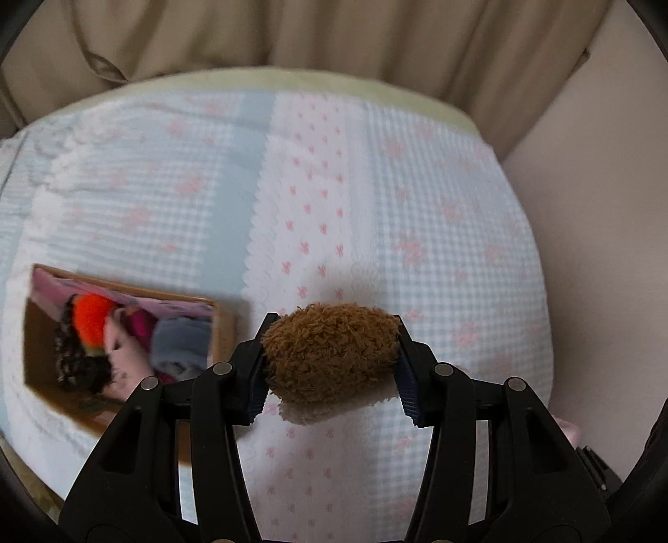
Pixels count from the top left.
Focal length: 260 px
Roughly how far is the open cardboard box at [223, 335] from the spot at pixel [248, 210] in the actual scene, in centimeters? 20.5
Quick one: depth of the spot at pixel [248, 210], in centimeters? 37.0
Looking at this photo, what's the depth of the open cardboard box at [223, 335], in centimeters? 22.9
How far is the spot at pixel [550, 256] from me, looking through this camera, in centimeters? 54.4
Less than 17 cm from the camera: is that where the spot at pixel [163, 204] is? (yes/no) no
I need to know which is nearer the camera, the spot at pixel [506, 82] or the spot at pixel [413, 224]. spot at pixel [413, 224]
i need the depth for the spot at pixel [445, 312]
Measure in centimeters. 36.9
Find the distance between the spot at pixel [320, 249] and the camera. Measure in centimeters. 36.8
